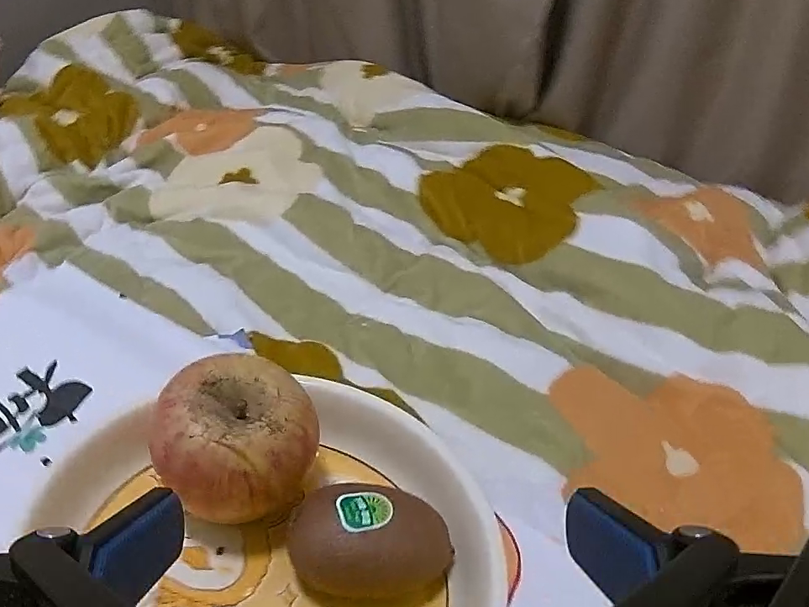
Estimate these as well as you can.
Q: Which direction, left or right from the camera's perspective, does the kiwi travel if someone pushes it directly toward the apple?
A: Left
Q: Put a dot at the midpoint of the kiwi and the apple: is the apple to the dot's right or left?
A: Left
